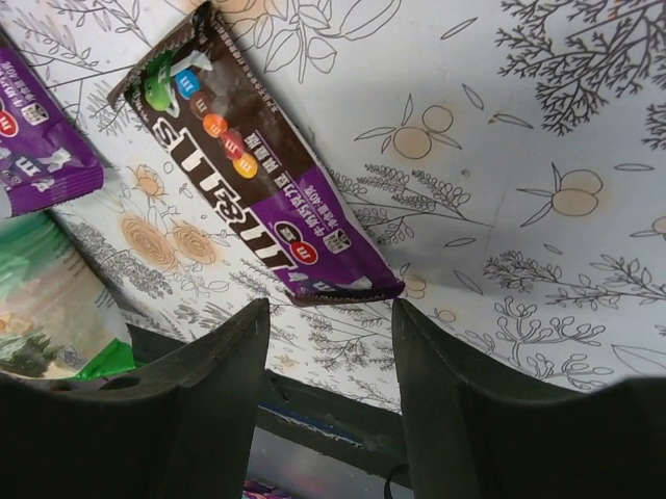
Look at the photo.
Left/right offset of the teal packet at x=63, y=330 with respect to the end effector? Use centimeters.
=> 17.6 left
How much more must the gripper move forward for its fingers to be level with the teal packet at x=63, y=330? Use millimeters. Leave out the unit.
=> 51
